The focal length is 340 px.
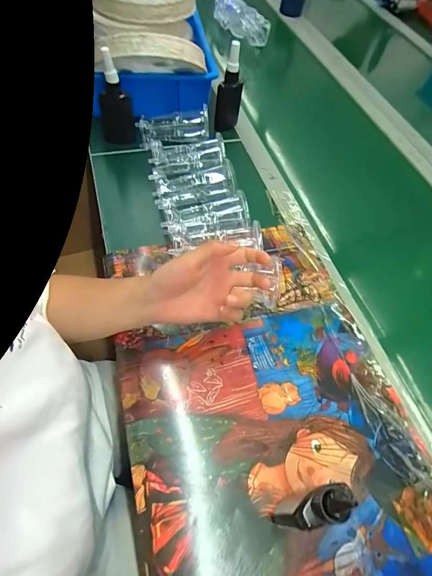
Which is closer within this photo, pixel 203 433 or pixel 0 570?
pixel 0 570

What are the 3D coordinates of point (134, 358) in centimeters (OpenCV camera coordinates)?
(-10.2, 8.8, 42.5)

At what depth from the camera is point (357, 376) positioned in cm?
44.4

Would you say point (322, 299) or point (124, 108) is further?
point (124, 108)

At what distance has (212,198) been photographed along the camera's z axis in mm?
561

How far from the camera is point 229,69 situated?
627 mm

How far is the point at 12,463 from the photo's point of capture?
0.836 feet

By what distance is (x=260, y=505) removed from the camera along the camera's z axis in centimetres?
35.4

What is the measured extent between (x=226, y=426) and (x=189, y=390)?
6.1 cm

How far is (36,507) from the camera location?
0.26 m

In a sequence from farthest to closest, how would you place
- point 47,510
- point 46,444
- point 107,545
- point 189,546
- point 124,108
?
point 124,108 → point 107,545 → point 189,546 → point 46,444 → point 47,510

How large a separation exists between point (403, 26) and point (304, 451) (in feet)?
4.70

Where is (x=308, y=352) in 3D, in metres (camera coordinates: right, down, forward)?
(0.123, 0.086, 0.453)

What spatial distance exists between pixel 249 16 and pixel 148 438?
1094 mm

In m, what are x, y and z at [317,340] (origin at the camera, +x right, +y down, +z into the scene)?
(0.140, 0.072, 0.465)

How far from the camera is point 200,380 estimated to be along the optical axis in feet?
1.37

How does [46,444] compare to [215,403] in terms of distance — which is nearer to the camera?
[46,444]

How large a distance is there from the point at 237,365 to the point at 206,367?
41 millimetres

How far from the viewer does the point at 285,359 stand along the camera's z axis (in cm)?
44.5

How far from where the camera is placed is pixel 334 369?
44.1 centimetres

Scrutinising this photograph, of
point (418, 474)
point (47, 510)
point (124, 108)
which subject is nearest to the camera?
point (47, 510)

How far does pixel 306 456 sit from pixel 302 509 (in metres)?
0.11

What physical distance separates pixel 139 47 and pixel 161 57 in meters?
0.04
